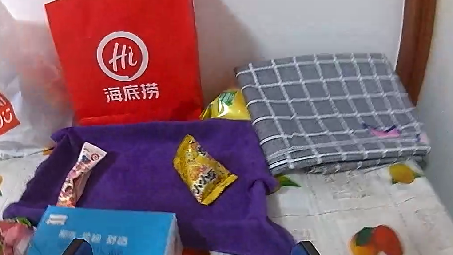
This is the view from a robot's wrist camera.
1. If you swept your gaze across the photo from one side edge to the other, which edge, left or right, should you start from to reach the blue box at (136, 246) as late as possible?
right
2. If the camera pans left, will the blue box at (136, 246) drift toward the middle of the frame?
yes
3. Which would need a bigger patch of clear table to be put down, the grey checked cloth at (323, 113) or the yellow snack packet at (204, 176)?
the grey checked cloth
